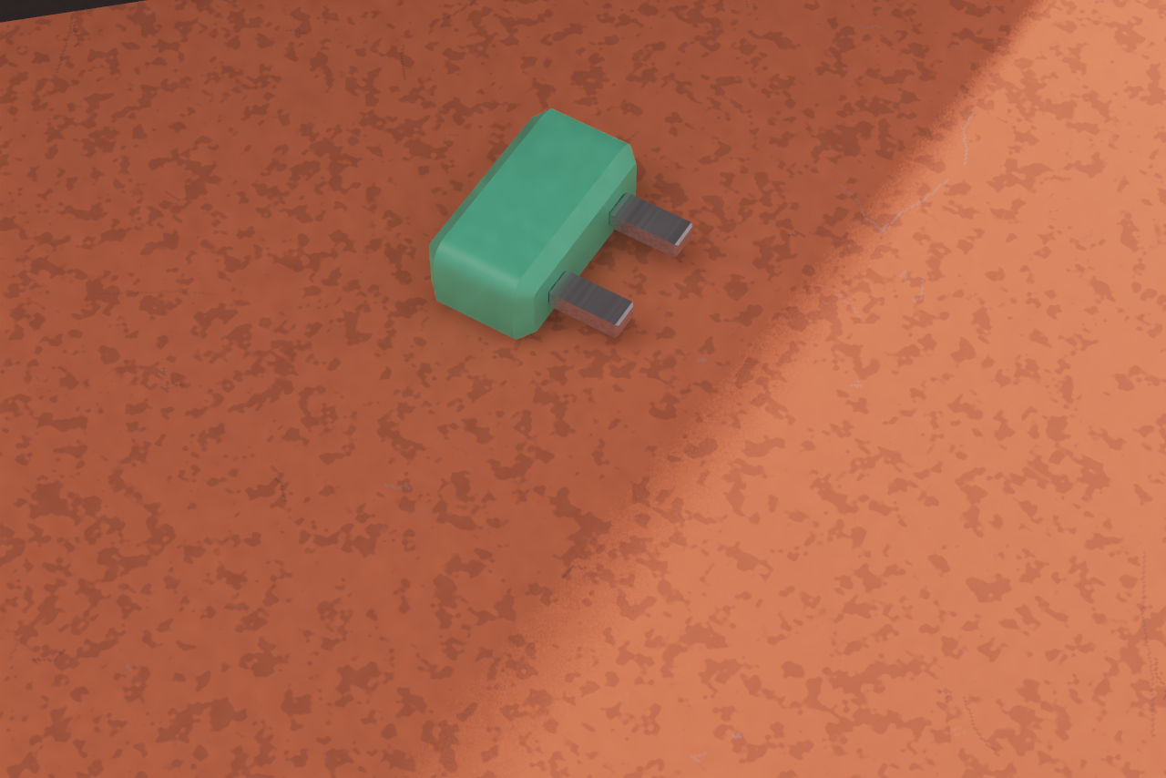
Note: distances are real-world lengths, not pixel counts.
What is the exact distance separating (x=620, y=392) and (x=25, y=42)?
0.490 feet

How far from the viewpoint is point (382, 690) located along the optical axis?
45.3 cm

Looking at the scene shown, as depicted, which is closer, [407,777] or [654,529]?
[407,777]

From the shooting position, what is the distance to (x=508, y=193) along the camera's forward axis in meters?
0.493

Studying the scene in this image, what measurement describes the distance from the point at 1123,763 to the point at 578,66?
18.3 cm

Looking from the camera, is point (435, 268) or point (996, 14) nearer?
point (435, 268)

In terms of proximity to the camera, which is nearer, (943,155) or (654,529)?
(654,529)

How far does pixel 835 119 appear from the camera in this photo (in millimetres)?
528

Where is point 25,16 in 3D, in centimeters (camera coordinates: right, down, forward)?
(-11.5, -7.7, 54.3)

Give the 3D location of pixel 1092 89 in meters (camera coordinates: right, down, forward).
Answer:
(0.103, -0.061, 0.532)

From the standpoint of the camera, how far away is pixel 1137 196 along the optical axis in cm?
51.6

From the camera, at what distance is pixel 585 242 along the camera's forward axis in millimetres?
496

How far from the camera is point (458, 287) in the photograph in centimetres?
49.0

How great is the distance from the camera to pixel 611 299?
0.488 meters

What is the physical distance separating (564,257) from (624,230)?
0.057ft

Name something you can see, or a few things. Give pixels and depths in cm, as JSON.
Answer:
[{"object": "charger", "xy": [547, 230], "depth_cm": 48.8}]

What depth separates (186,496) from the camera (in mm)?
476

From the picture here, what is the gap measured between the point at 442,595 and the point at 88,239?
0.350ft
